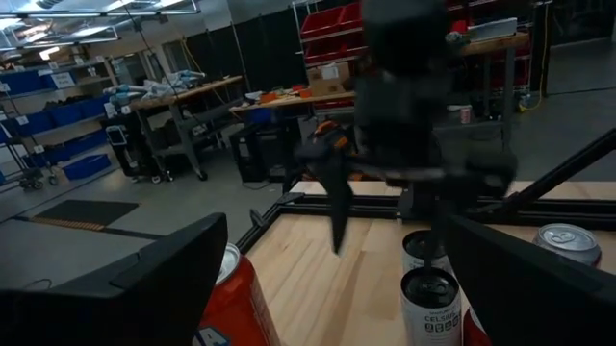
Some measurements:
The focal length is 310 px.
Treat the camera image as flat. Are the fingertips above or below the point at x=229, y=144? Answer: below
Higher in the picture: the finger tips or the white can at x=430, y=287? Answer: the finger tips
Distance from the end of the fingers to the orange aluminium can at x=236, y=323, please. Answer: 14.1 cm
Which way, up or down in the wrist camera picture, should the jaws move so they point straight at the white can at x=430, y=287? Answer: down
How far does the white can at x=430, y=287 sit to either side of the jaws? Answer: right 10.9 cm
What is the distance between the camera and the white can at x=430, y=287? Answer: 30.8 cm
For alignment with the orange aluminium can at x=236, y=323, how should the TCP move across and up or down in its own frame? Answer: left 6.0 cm; down 11.0 cm
